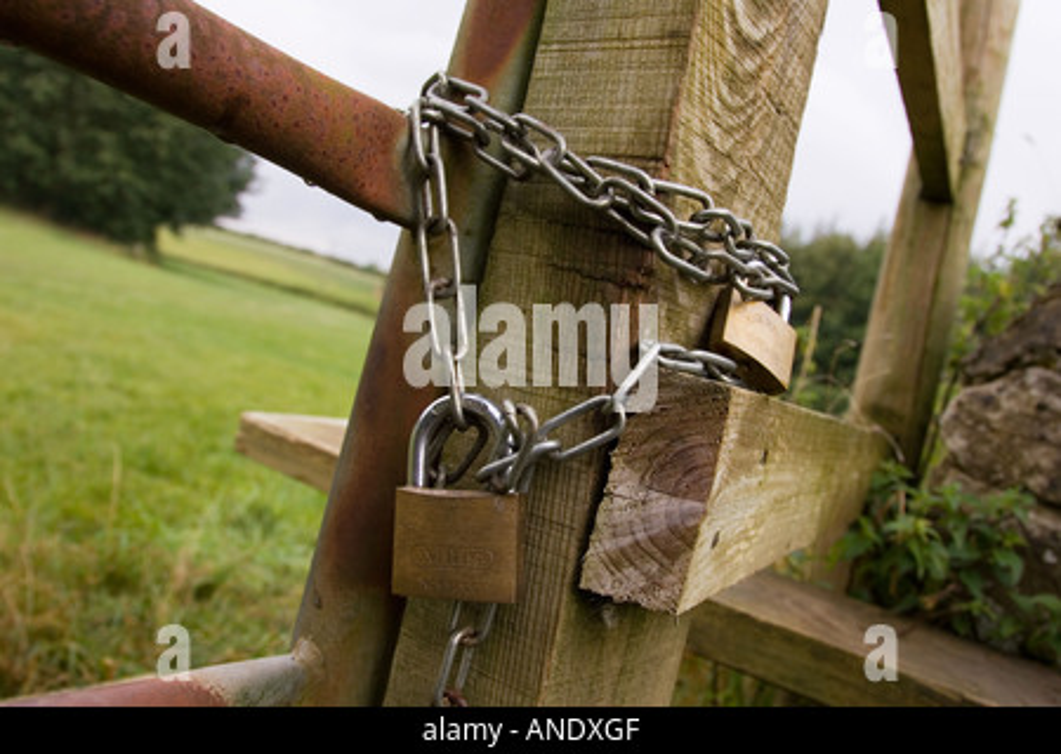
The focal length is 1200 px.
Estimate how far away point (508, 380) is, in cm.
50.0
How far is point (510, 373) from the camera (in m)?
0.500
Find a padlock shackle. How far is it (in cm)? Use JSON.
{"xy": [446, 427], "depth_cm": 49.0}
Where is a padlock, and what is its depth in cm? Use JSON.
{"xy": [456, 519], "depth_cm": 46.8}
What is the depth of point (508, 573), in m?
0.474
